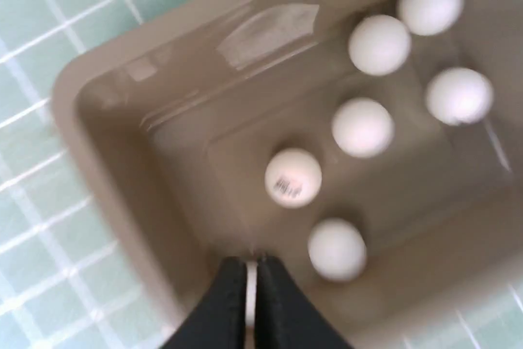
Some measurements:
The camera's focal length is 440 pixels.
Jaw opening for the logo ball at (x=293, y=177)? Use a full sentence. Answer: The real-world width of the logo ball at (x=293, y=177) is close to 4.0 cm.
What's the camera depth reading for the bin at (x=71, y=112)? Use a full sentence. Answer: The estimated depth of the bin at (x=71, y=112) from the camera is 22.9 cm.
